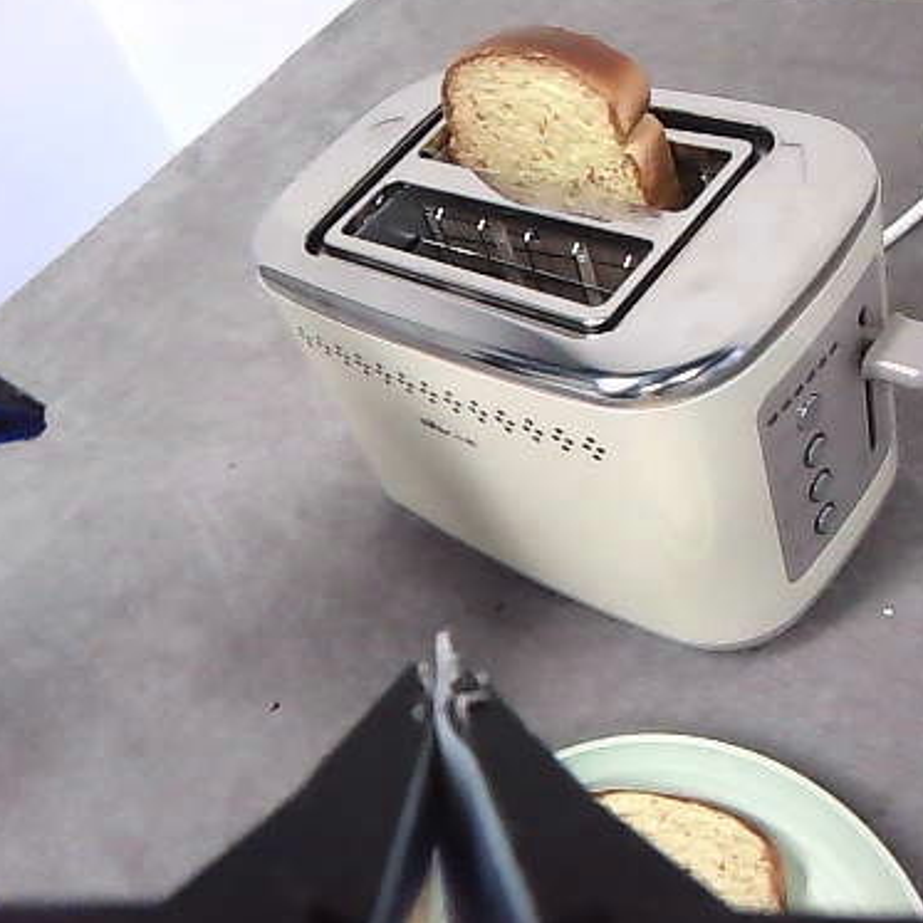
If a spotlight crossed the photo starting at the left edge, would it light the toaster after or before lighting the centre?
After.
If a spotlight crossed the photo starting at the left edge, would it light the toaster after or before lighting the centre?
After.
